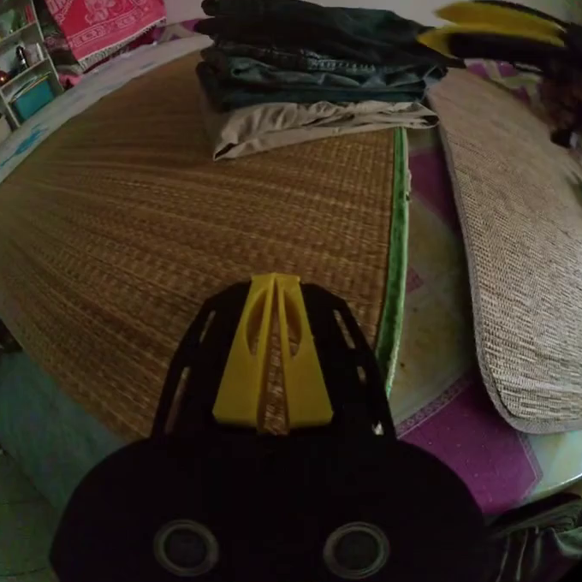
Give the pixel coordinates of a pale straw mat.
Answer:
(550, 266)

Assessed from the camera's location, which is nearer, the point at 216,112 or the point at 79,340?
the point at 79,340

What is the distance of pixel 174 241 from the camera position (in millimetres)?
239

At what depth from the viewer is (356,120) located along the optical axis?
0.327m

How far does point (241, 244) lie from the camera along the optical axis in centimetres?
23.7

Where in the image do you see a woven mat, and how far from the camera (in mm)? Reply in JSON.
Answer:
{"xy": [148, 223], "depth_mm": 250}

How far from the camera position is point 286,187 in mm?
275

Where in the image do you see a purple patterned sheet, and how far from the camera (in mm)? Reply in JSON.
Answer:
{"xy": [465, 446], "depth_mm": 173}

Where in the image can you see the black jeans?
(302,18)

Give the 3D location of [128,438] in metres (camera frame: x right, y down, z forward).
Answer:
(-0.131, 0.125, 0.152)

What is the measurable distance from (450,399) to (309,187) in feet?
0.909

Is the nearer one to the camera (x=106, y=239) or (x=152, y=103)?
(x=106, y=239)

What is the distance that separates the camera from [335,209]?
262 millimetres

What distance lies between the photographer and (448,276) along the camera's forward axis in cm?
25.6

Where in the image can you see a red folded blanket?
(96, 1)

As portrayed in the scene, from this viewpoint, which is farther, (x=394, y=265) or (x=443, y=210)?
(x=443, y=210)

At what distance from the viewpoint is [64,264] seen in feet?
0.737

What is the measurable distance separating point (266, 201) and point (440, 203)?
0.843ft

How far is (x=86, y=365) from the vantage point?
176mm

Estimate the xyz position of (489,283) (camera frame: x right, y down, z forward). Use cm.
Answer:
(23.5, -0.4, 23.3)

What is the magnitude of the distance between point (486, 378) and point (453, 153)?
0.388 metres

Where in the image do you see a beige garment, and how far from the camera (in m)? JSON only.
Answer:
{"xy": [293, 123], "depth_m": 0.297}

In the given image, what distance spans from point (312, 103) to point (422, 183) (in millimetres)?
210
